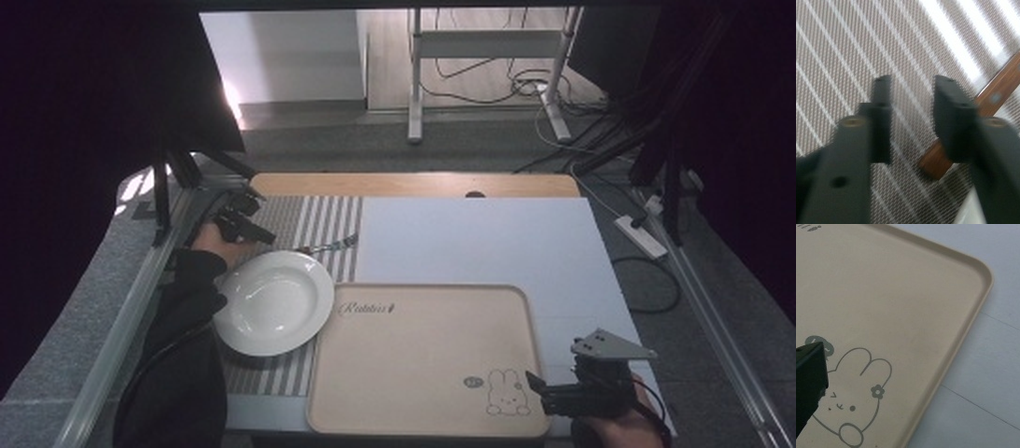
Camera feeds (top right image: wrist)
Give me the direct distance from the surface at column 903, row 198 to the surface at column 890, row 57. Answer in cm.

8.8 cm

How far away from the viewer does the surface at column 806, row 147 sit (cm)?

11.8 cm

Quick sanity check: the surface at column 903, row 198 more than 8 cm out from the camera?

yes

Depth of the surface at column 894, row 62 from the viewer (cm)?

12.8 cm

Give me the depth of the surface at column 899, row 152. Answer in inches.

4.9 in

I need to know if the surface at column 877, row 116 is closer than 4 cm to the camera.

no

